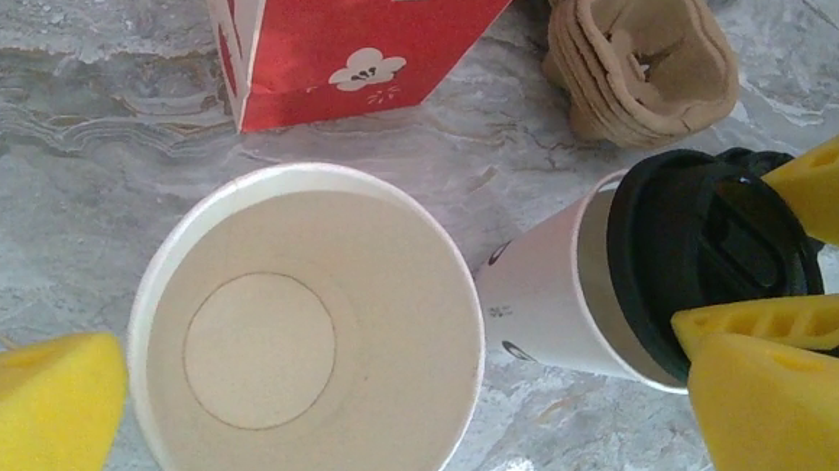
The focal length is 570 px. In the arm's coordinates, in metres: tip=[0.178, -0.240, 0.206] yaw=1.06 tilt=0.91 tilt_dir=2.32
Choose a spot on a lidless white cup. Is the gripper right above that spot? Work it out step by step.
Lidless white cup: at (307, 343)
Spot straight below the gripper: (265, 381)
Offset right in the picture: about 0.016 m
Offset up in the picture: about 0.015 m
Picture right, in the arm's axes = (cos(yaw), sin(yaw)) = (cos(1.06), sin(1.06)) = (0.489, 0.872)
Picture up, in the arm's axes = (-sin(yaw), cos(yaw)) = (-0.872, 0.489)
Move = offset right * picture right + offset up * picture up = 0.016 * (0.489, 0.872) + 0.015 * (-0.872, 0.489) = (-0.005, 0.021) m
Target = tip + move = (0.178, -0.240) + (-0.005, 0.021) = (0.173, -0.219) m
Distance to move = sqrt((-0.005)^2 + 0.021^2) = 0.022 m
Lined up (within 0.02 m)? 0.022 >= 0.02, so no
